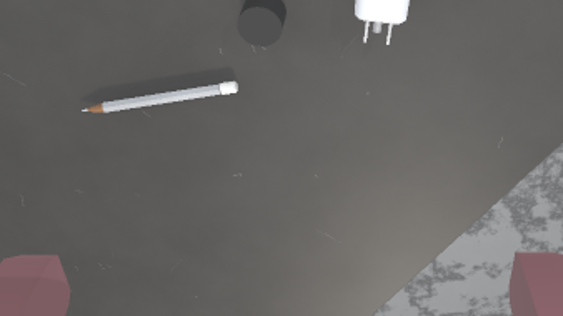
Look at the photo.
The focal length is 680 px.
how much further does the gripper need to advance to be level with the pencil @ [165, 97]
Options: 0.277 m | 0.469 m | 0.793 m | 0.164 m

0.277 m

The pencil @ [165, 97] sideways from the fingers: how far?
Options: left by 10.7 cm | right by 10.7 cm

left by 10.7 cm

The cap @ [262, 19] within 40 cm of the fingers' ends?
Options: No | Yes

Yes

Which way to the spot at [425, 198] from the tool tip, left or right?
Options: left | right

right

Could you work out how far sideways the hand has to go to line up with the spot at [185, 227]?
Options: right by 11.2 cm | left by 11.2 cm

left by 11.2 cm

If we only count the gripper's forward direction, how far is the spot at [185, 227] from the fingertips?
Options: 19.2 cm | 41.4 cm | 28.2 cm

28.2 cm

